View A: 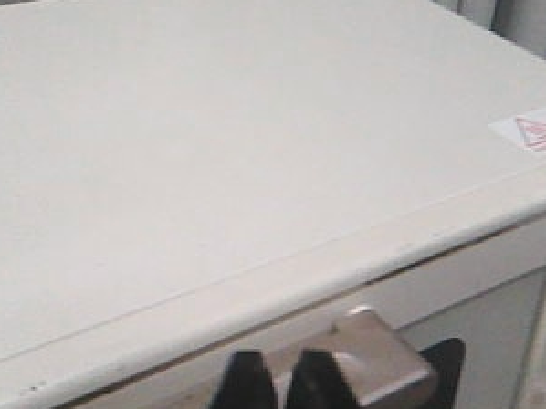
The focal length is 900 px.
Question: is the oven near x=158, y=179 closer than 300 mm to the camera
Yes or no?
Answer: Yes

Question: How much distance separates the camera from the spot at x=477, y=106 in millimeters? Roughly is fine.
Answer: About 302 mm

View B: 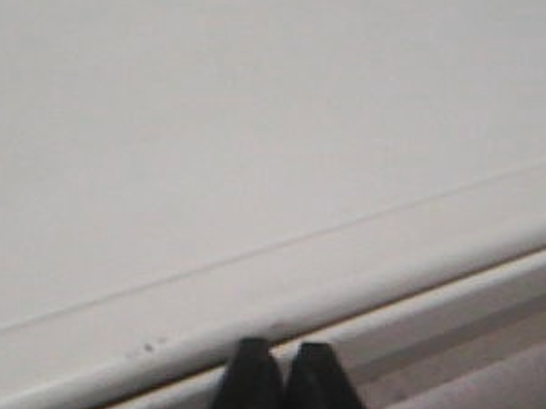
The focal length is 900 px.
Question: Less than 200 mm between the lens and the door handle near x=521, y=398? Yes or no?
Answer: Yes

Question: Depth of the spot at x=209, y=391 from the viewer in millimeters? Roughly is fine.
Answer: About 126 mm

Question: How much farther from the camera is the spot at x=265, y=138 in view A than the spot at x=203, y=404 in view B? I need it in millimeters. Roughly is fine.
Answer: 152 mm

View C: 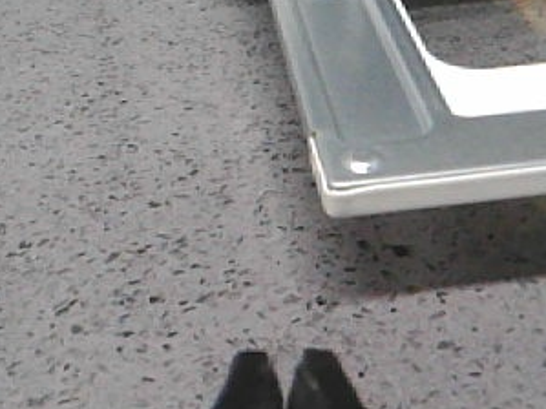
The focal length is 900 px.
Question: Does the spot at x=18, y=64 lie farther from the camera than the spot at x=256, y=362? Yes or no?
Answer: Yes

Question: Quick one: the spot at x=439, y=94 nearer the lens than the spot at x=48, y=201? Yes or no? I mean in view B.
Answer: No

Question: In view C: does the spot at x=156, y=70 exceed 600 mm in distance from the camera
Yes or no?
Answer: No

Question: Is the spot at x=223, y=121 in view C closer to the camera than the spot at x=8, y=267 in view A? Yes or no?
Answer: No

